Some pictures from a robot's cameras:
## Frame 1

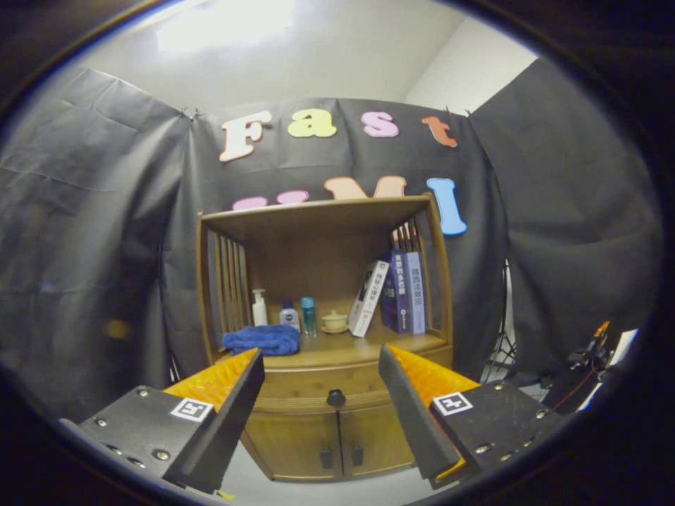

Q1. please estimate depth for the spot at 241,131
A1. 101.6cm from the camera.

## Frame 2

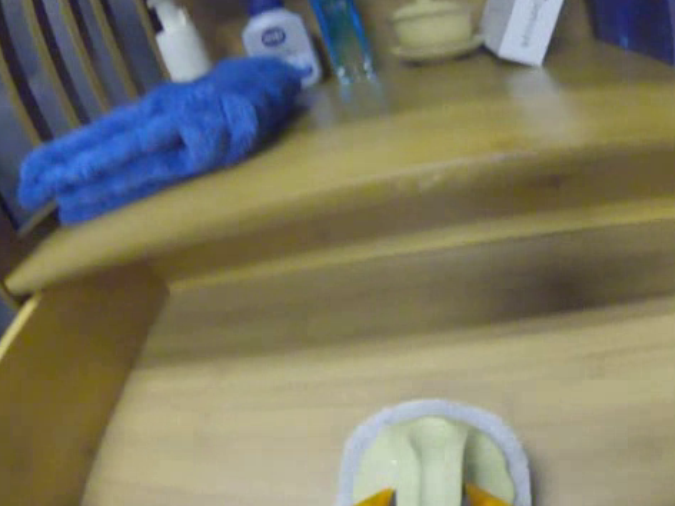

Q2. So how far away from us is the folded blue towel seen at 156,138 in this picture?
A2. The folded blue towel seen at 156,138 sits about 24.7cm away.

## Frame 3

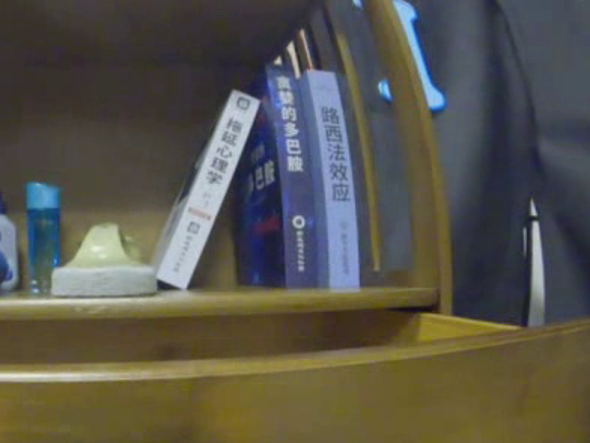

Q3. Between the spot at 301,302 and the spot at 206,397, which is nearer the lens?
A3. The spot at 206,397, by the look of it.

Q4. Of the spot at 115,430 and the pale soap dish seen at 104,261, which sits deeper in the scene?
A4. The pale soap dish seen at 104,261 is farther.

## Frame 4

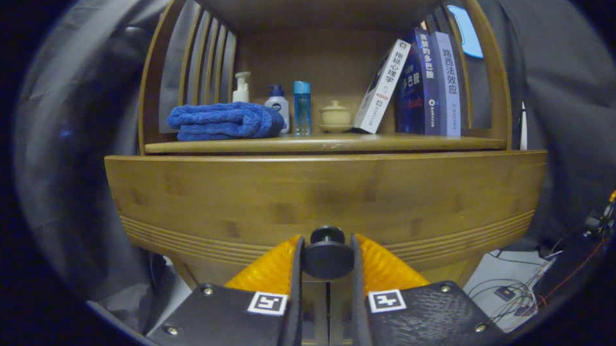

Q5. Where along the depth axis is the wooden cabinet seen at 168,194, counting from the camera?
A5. It's about 18.0cm away.

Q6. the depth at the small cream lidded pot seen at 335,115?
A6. About 45.9cm.

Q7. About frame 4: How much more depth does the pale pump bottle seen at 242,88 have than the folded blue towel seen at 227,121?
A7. 20.6cm behind.

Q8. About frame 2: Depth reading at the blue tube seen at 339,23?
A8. Somewhere near 39.0cm.

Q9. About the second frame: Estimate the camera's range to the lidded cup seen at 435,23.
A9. Maybe 35.2cm.

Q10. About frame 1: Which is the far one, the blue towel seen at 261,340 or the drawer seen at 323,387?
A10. Probably the blue towel.

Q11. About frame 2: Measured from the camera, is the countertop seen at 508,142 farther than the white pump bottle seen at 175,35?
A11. no

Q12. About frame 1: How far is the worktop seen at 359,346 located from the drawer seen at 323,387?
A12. About 17.0cm, straight-line.

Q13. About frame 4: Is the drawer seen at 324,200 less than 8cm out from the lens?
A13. no

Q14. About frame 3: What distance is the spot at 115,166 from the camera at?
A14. 65.5cm from the camera.

